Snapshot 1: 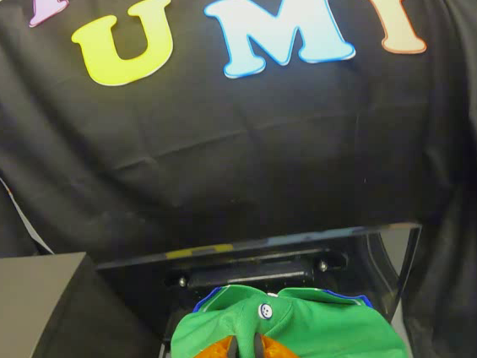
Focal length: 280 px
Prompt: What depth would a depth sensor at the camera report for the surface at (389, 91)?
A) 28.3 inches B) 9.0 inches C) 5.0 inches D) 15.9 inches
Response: A

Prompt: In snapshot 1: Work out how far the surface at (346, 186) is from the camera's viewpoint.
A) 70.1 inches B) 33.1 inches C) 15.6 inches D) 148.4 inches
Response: B

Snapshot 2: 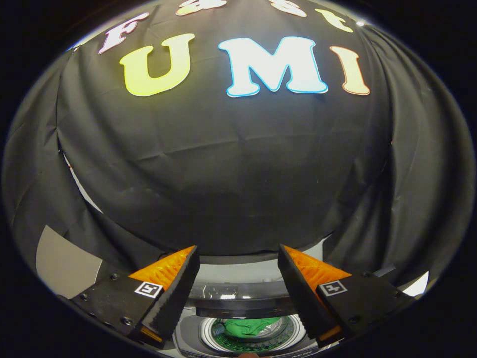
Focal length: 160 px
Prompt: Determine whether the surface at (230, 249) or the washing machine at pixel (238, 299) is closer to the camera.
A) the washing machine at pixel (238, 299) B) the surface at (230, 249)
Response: A

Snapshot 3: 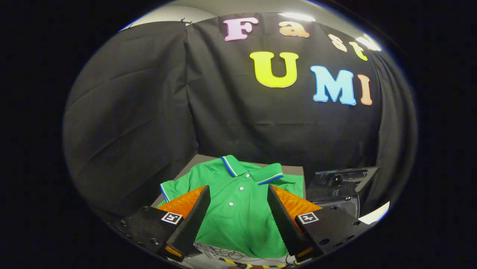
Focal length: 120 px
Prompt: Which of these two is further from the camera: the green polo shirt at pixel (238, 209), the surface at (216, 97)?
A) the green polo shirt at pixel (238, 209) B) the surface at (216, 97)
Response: B

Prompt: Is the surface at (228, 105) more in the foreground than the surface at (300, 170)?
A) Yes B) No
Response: B

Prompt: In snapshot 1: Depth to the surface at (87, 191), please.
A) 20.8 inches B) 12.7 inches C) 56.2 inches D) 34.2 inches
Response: D

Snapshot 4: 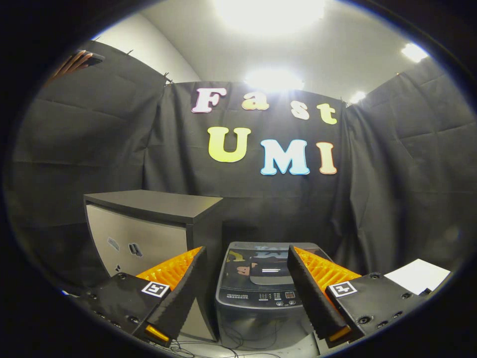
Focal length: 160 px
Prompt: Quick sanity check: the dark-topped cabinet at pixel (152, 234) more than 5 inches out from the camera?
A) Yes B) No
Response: A

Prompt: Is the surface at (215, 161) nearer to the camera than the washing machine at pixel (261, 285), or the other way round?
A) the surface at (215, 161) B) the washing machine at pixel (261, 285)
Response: B

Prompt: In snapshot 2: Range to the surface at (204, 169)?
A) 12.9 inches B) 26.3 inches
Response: B

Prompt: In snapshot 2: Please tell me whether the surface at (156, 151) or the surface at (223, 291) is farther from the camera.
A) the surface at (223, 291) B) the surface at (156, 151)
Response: B

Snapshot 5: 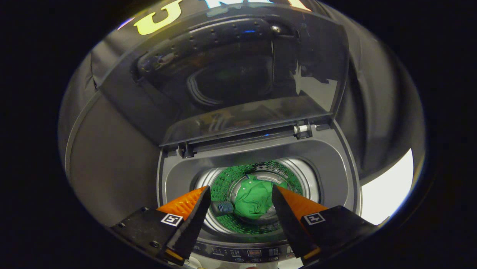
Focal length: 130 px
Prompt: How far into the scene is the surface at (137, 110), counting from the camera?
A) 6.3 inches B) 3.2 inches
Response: A

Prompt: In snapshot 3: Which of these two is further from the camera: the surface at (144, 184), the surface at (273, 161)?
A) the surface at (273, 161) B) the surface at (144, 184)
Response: A

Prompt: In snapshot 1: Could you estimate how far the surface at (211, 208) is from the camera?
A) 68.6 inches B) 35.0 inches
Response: B

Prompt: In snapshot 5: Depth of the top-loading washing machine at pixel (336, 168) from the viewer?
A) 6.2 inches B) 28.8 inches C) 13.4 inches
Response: A

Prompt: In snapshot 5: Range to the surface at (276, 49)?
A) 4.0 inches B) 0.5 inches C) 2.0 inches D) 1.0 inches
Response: A

